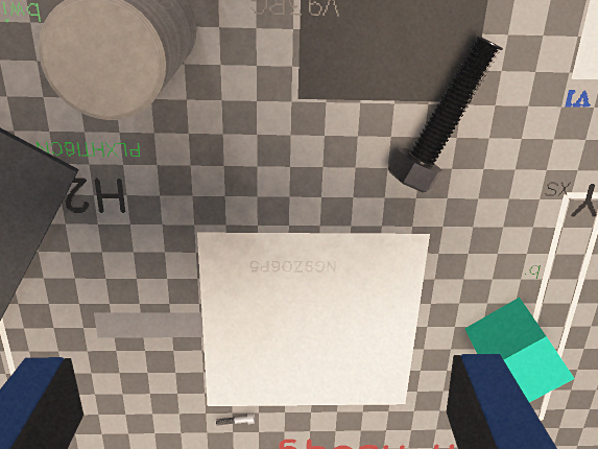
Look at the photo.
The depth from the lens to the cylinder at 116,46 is 12.6 centimetres.
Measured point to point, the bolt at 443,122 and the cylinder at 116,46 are 10.8 centimetres apart.
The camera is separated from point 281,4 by 17.9 centimetres.
